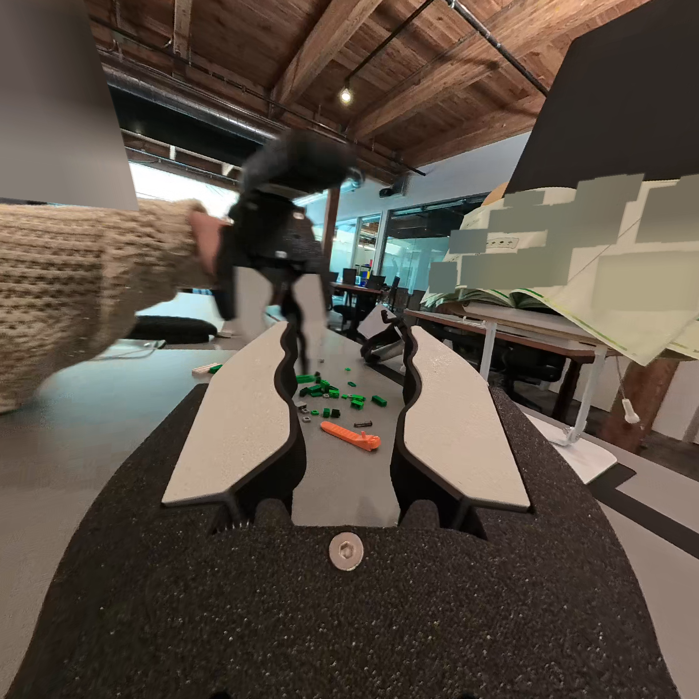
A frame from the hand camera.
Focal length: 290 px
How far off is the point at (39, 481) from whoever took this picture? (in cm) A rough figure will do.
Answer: 21
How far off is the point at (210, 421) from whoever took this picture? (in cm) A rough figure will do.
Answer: 8
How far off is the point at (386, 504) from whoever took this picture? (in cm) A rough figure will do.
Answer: 24
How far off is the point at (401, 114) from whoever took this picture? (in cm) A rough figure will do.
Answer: 378
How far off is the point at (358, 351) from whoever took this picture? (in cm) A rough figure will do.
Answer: 75
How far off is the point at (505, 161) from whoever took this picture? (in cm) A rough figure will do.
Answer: 395
